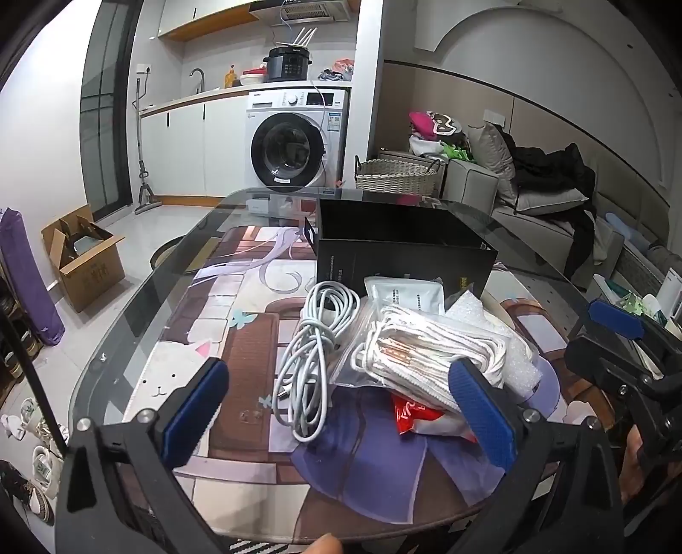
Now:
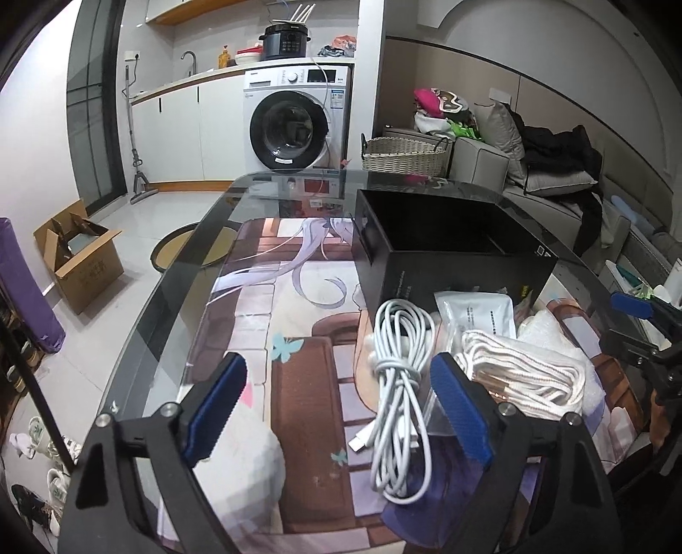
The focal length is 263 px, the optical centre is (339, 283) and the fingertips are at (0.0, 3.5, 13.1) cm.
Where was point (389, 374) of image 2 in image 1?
[304, 329]
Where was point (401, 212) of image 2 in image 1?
[347, 212]
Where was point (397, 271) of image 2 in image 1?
[328, 256]
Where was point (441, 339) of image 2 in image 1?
[364, 312]
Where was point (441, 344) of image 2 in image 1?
[365, 318]
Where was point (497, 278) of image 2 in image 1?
[434, 268]
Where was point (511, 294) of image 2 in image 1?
[444, 283]
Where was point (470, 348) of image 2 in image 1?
[383, 317]
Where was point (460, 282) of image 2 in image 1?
[395, 271]
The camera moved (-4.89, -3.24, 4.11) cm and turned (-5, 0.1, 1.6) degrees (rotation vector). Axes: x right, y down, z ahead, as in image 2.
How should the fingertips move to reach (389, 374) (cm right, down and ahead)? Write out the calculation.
Match in image 1: (304, 329)
Lens distortion: small
Corrected for the turn = (304, 329) rotated by (5, -0.1, -1.6) degrees = (305, 307)
Parallax in x = 305 - 389 = -84 px
Pixels from centre = 305 - 339 = -34 px
Depth = (focal length * move right - pixels from centre * move ahead) / parallax = (263 * (-4.89) - (-34) * 4.11) / (-84) = (-1286.07 - (-139.74)) / (-84) = -1146.33 / (-84) = 13.6 cm
Right of the camera: about 2.7 cm
Down from the camera: about 5.0 cm
From the fingertips = (right, down, depth) - fingertips = (2.7, 5.0, 13.6) - (0.0, 3.5, 13.1) = (2.7, 1.5, 0.5) cm
If I closed now, would that point be between the fingertips? maybe
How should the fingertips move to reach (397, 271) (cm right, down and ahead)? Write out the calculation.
Match in image 1: (328, 256)
Lens distortion: small
Corrected for the turn = (328, 256) rotated by (5, -0.1, -1.6) degrees = (326, 233)
Parallax in x = 326 - 397 = -71 px
Pixels from centre = 326 - 339 = -13 px
Depth = (focal length * move right - pixels from centre * move ahead) / parallax = (263 * (-4.89) - (-13) * 4.11) / (-71) = (-1286.07 - (-53.43)) / (-71) = -1232.64 / (-71) = 17.4 cm
Right of the camera = (x - centre x) * depth / focal length = (397 - 339) * 17.4 / 263 = 3.8 cm
Down from the camera = (y - centre y) * depth / focal length = (271 - 283) * 17.4 / 263 = -0.8 cm
From the fingertips = (right, down, depth) - fingertips = (3.8, -0.8, 17.4) - (0.0, 3.5, 13.1) = (3.8, -4.3, 4.3) cm
If I closed now, would that point be between the fingertips? no
